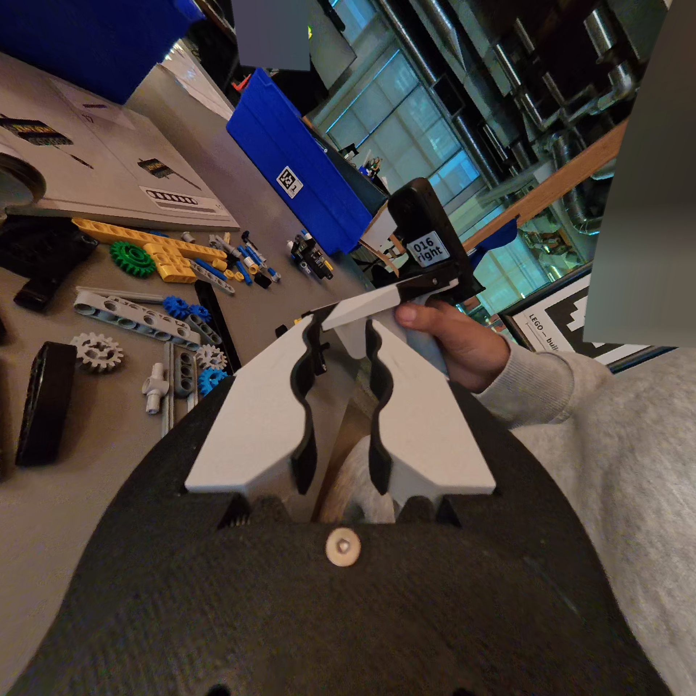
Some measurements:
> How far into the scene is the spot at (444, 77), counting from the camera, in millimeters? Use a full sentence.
From where the picture was taken, the spot at (444, 77) is about 4711 millimeters away.
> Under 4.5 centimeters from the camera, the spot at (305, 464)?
no
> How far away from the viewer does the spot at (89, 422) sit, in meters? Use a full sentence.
In camera coordinates, the spot at (89, 422) has a depth of 0.108 meters.
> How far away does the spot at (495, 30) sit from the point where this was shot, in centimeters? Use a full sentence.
Measured from the camera, the spot at (495, 30) is 332.9 centimeters away.
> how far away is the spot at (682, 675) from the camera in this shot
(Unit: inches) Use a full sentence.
The distance from the camera to the spot at (682, 675) is 4.4 inches.
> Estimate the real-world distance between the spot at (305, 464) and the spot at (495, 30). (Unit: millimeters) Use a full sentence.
The real-world distance between the spot at (305, 464) and the spot at (495, 30) is approximately 5177 millimeters.
